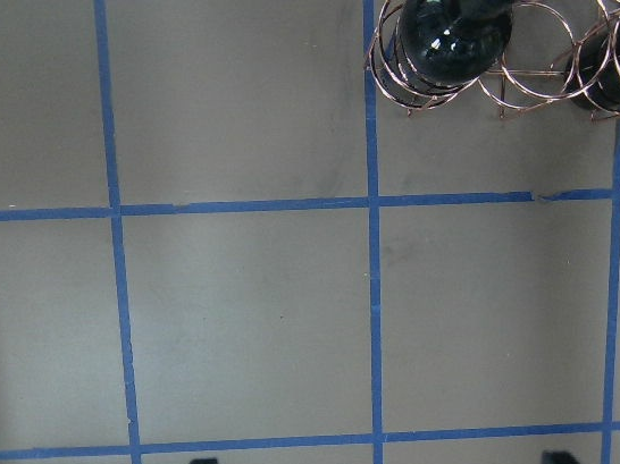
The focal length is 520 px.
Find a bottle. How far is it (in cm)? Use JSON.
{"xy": [452, 39], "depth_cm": 31.6}
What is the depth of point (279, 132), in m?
0.49
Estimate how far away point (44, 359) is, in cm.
51.3
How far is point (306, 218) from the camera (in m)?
0.50
